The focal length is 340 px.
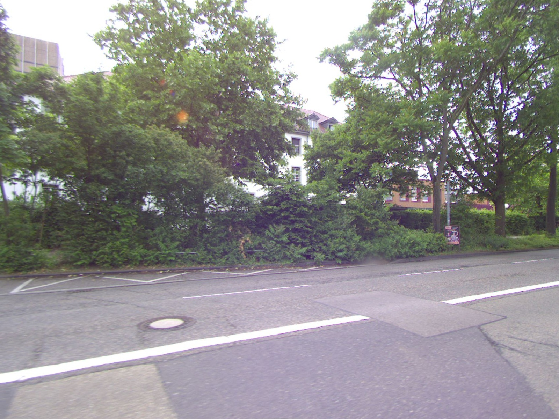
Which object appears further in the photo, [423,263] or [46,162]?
[423,263]

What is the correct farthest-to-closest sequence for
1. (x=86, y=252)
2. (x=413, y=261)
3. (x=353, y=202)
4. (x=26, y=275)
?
(x=353, y=202) → (x=413, y=261) → (x=86, y=252) → (x=26, y=275)

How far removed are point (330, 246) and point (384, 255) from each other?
2.47 m

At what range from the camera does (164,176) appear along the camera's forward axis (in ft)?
38.6

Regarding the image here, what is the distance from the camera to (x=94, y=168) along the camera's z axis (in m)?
10.8

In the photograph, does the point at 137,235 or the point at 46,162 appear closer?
the point at 46,162

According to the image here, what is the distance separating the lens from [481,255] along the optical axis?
14636 mm

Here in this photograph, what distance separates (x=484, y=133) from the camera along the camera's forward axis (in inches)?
902

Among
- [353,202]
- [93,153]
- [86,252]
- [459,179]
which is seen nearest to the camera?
[86,252]

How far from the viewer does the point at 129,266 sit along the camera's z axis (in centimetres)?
1085

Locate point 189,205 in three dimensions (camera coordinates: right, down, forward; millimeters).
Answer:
(-3077, -120, 11753)

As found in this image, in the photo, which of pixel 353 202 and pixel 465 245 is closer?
pixel 353 202

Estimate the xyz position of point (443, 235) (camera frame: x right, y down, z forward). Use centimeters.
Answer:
(798, 119, 1661)

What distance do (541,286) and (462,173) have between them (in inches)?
720

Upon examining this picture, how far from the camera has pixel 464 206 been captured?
1799cm

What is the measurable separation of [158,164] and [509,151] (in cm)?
1907

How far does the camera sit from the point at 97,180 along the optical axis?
1106cm

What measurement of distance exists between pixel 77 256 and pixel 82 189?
1954 millimetres

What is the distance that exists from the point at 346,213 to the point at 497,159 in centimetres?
1217

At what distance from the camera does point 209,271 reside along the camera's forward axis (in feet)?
35.6

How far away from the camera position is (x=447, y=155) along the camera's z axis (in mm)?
18553

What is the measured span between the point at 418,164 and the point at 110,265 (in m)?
13.8

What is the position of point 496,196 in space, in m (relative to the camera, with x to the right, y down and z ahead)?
(13.32, -0.76, 21.01)
